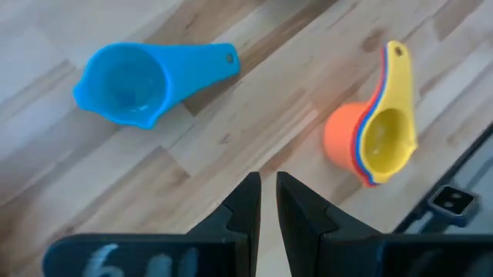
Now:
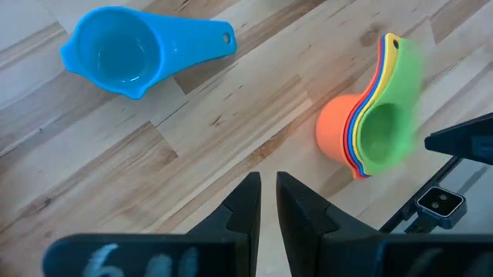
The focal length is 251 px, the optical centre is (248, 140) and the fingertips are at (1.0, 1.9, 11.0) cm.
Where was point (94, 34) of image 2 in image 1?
[103, 71]
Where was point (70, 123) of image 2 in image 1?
[85, 155]
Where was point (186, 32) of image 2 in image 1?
[190, 59]
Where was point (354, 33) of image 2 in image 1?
[356, 40]
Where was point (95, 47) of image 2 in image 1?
[105, 82]
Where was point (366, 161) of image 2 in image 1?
[373, 167]
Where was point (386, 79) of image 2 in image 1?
[389, 87]
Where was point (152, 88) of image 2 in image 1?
[161, 118]
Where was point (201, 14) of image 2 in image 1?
[203, 39]
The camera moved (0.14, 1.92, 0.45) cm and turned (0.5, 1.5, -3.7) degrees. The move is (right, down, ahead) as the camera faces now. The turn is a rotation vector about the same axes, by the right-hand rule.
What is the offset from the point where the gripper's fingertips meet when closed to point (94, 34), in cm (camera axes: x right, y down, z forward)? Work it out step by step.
In image 1: (103, 71)
Lens distortion: small
Corrected for the turn = (103, 71) rotated by (-0.5, -1.5, 3.7) degrees = (99, 63)
Disparity in y = 63 − 34 = 29 px
Pixels from centre = 63 − 140 = -77 px
Depth = (focal length × move down − pixels from centre × move ahead) ÷ disparity = (251 × 1.92 − (-77) × 0.45) ÷ 29 = (481.92 − (-34.65)) ÷ 29 = 516.57 ÷ 29 = 17.8 cm
Right of the camera ≈ -11.1 cm
Down from the camera ≈ -7.6 cm
From the fingertips = (right, down, depth) − fingertips = (-11.1, -7.6, 17.8) − (1.0, 1.9, 11.0) = (-12.1, -9.5, 6.8) cm
Would the fingertips close on that exact spot? no
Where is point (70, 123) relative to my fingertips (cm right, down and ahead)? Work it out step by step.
In image 1: (85, 155)
Lens distortion: small
Corrected for the turn = (85, 155) rotated by (-0.5, -1.5, 3.7) degrees = (75, 147)
Disparity in y = 147 − 123 = 24 px
Pixels from centre = 147 − 140 = 7 px
Depth = (focal length × move down − pixels from centre × move ahead) ÷ disparity = (251 × 1.92 − 7 × 0.45) ÷ 24 = (481.92 − 3.15) ÷ 24 = 478.77 ÷ 24 = 19.9 cm
Right of the camera ≈ -14.3 cm
Down from the camera ≈ -1.4 cm
From the fingertips = (right, down, depth) − fingertips = (-14.3, -1.4, 19.9) − (1.0, 1.9, 11.0) = (-15.3, -3.3, 8.9) cm
Would the fingertips close on that exact spot? no
